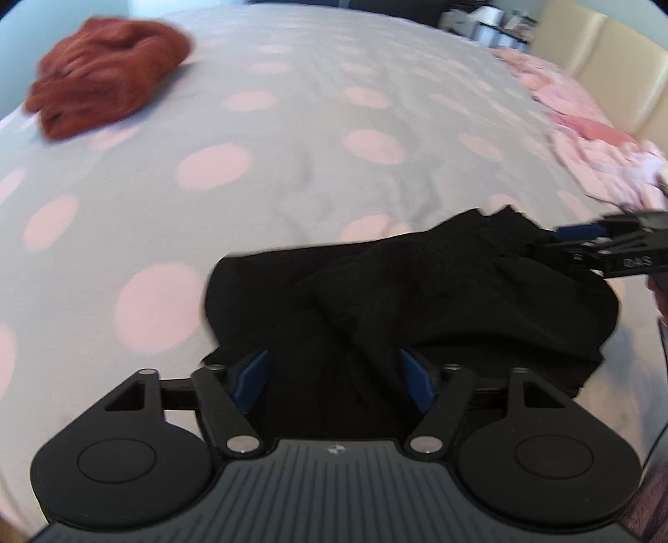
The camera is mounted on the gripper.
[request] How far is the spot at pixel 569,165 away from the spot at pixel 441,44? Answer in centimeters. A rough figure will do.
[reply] Roughly 78 cm
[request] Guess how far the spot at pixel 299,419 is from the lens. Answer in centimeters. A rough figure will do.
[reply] Roughly 15 cm
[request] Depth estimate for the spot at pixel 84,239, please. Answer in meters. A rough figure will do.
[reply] Roughly 0.21 m
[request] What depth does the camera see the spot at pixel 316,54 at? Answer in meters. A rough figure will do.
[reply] Roughly 0.52 m
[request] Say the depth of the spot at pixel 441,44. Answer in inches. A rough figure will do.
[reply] Roughly 34 in
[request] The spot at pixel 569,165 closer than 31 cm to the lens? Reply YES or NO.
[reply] NO
